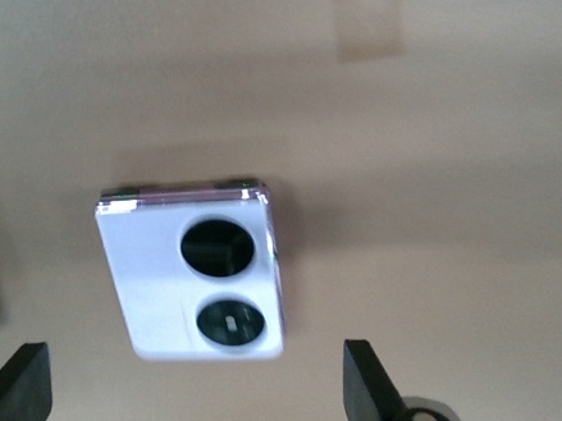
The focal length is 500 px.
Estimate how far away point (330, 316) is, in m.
0.231
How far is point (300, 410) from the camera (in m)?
0.258
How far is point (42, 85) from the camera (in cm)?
20.1
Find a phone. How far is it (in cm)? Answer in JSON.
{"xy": [191, 250], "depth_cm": 20.7}
